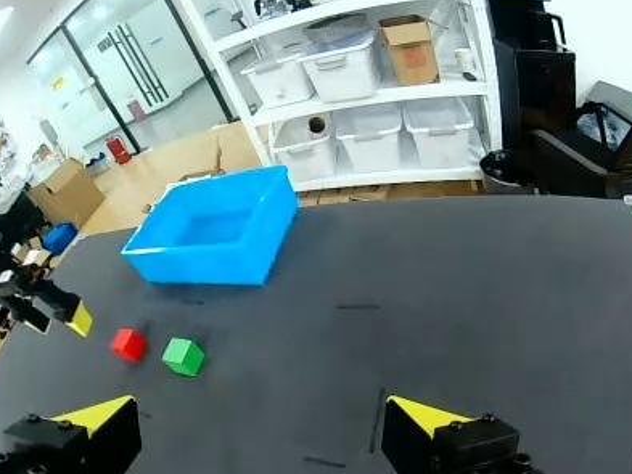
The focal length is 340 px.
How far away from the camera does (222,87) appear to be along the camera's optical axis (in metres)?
3.248

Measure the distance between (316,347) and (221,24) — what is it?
3.301m

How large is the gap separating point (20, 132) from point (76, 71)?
1181mm

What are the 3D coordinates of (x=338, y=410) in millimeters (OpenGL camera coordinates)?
(22, -146, -262)

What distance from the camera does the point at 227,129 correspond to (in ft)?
10.487

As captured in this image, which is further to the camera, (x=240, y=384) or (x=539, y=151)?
(x=539, y=151)

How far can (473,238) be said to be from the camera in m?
0.364

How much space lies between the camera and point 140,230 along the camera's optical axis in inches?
18.85

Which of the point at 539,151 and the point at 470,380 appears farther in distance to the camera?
the point at 539,151

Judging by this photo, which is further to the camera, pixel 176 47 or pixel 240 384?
pixel 176 47

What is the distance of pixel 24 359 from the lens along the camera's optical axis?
0.442m

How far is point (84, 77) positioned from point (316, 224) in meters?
4.462

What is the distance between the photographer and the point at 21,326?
529 millimetres

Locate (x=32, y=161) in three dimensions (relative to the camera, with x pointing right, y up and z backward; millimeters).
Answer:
(-3683, 1188, -3309)

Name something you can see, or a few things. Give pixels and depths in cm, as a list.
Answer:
- box (216,227): 54.3 cm

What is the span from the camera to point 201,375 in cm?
32.9

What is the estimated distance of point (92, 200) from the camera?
288.2 cm

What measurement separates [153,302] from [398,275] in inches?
13.40
